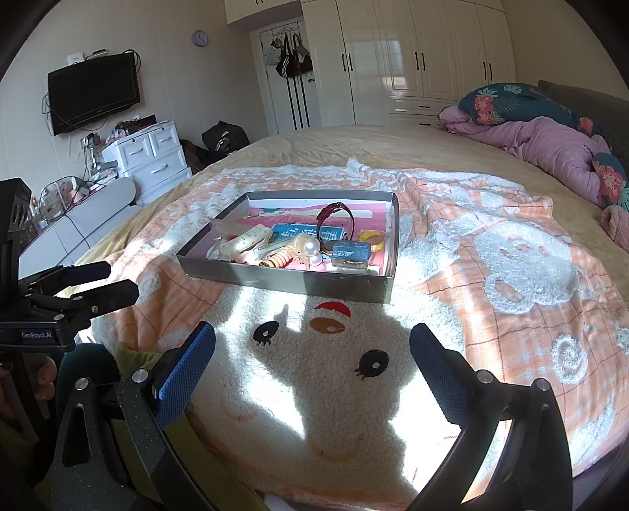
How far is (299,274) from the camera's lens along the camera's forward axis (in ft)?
0.842

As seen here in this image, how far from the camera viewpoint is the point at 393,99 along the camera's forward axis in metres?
2.084

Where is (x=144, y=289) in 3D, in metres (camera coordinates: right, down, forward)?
(-0.259, 0.048, 0.303)

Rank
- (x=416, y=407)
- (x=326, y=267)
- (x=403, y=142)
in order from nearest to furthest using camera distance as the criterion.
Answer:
(x=416, y=407), (x=326, y=267), (x=403, y=142)

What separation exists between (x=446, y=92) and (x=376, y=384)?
2835 mm

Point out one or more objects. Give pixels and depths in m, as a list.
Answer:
- blue card [304, 234]: 0.302 m
- tray [283, 279]: 0.269 m

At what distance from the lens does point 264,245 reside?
12.83 inches

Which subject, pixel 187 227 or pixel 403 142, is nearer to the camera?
pixel 187 227

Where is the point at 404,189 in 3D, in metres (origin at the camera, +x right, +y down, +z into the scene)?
(0.188, -0.141, 0.456)

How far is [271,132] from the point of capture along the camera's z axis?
329.8 centimetres

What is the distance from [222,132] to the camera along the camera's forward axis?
207.3 cm

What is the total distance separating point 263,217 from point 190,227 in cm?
16.9

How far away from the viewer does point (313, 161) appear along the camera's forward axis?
2.528ft

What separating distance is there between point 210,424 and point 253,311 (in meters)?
0.138

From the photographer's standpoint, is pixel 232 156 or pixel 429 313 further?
pixel 232 156

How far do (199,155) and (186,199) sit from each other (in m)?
1.285

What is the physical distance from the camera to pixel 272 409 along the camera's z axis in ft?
0.558

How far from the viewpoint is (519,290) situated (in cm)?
20.9
